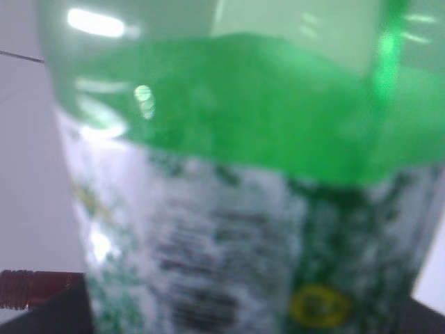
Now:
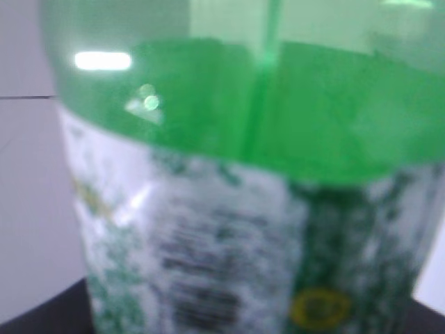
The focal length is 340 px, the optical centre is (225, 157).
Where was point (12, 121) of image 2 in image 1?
[7, 80]
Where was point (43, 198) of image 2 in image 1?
[19, 164]
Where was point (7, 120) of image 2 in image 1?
[2, 78]
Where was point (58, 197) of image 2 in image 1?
[34, 166]
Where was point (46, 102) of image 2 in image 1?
[47, 69]
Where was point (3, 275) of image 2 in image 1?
out of view
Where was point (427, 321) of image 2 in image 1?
on the gripper
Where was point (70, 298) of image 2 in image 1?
on the gripper
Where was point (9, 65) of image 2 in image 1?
[19, 23]
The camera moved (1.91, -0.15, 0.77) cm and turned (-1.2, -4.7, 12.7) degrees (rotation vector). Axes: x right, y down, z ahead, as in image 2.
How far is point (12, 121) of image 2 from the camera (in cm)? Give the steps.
Match in image 1: (7, 80)
Lens distortion: small
Without the rotation = (7, 80) rotated by (1.2, 4.7, -12.7) degrees = (32, 121)
Disparity in x = 32 - 12 = 20 px
Pixels from centre = 32 - 225 = -193 px
Depth = (focal length * move right - pixels from centre * move ahead) / disparity = (340 * 1.91 - (-193) * 0.77) / 20 = (649.4 - (-148.61)) / 20 = 798.01 / 20 = 39.9 cm
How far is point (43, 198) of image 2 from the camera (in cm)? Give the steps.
Match in image 1: (19, 164)
Lens distortion: small
Without the rotation = (19, 164) rotated by (1.2, 4.7, -12.7) degrees = (61, 197)
Disparity in x = 61 - 43 = 18 px
Pixels from centre = 61 - 225 = -164 px
Depth = (focal length * move right - pixels from centre * move ahead) / disparity = (340 * 1.91 - (-164) * 0.77) / 18 = (649.4 - (-126.28)) / 18 = 775.68 / 18 = 43.1 cm
